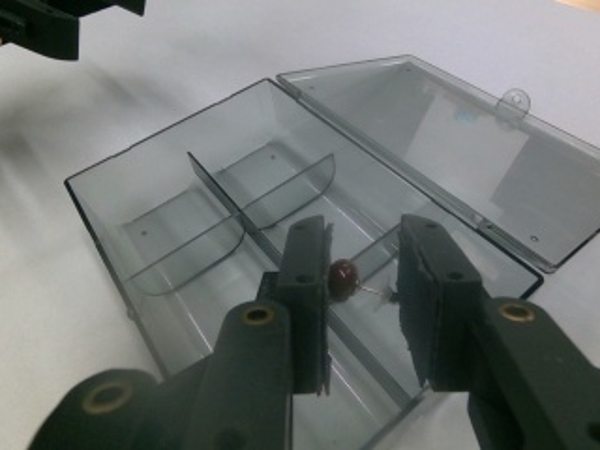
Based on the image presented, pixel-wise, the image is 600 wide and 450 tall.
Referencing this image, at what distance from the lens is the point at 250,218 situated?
0.698 feet

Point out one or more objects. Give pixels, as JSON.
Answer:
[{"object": "small dark-brown round bead", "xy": [344, 276]}]

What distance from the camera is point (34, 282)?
0.230 m

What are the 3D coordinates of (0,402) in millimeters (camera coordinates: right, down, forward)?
(-134, 80, 190)

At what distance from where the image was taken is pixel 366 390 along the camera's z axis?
0.537 feet

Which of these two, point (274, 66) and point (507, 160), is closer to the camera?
point (507, 160)

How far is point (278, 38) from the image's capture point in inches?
13.95

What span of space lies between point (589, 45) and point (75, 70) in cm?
41.9

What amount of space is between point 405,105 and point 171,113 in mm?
170

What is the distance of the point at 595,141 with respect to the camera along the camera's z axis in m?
0.228

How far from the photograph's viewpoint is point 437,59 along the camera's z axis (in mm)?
302

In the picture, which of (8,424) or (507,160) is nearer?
(8,424)

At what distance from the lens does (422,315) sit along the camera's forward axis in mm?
77

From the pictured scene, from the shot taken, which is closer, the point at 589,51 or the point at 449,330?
the point at 449,330

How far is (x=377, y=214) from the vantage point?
21.3cm

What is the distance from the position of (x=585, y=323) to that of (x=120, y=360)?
209 mm

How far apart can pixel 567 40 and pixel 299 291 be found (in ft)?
1.096

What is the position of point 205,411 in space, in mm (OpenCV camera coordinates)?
(-12, 23, 52)
